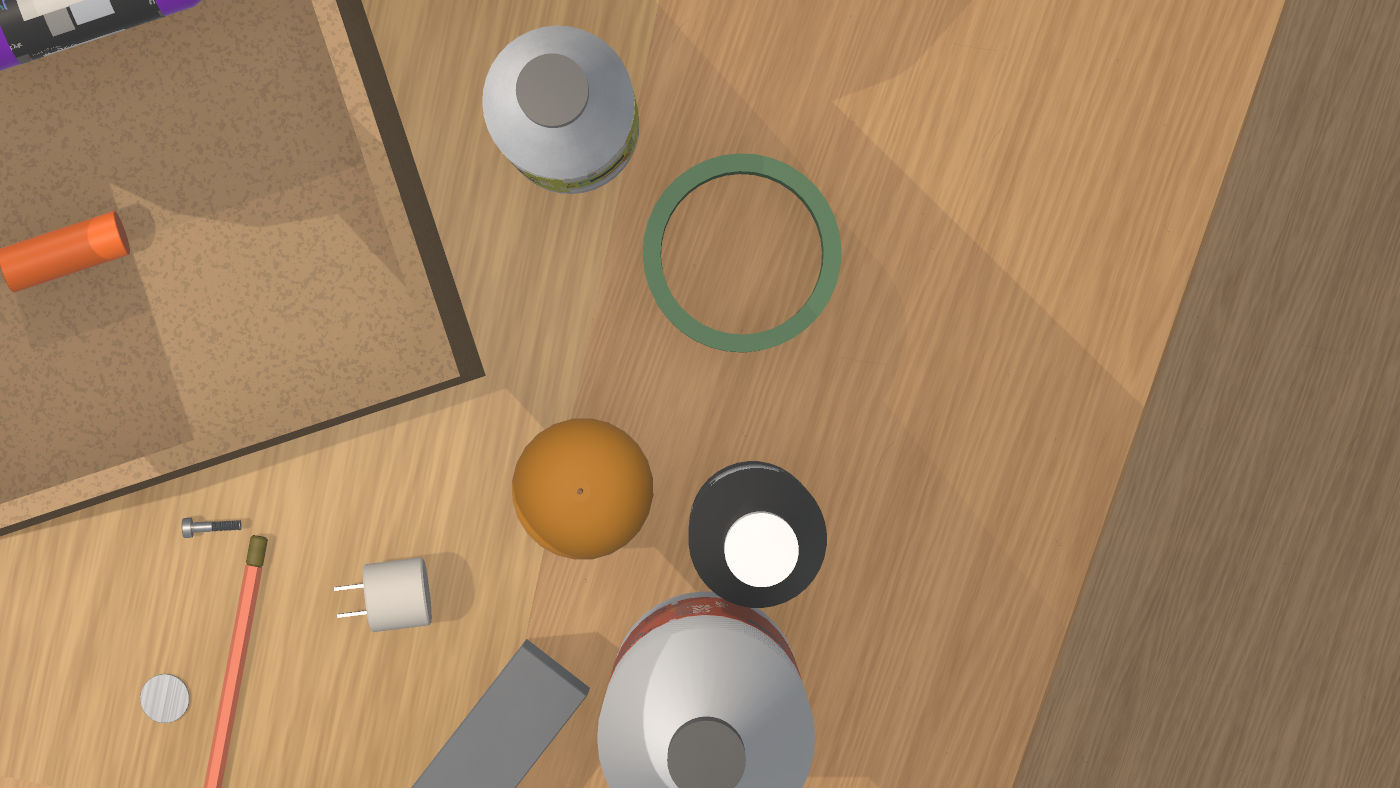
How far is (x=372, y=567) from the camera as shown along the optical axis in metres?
1.573

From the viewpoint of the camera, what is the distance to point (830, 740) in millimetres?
1595

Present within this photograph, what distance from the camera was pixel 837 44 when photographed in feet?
5.225

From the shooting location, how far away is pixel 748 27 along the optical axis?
159.2 cm

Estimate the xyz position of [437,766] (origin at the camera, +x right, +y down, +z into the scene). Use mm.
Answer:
(-121, 172, 1555)

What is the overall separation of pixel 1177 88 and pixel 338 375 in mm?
419

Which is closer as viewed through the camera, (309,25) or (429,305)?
(429,305)

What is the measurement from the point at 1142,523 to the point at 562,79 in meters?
1.057

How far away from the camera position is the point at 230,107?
1589mm

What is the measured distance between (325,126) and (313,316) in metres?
0.090

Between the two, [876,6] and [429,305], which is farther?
[876,6]

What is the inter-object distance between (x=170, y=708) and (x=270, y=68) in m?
0.306

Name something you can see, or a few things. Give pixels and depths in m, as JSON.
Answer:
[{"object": "bolt", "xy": [207, 526], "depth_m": 1.586}]

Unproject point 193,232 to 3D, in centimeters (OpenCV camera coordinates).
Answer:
(-23.9, -7.6, 159.0)

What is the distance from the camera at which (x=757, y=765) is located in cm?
131.9

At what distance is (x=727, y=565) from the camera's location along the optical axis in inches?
55.82

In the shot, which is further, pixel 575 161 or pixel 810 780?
pixel 810 780

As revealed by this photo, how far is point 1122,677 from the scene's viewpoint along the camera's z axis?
2.361 metres
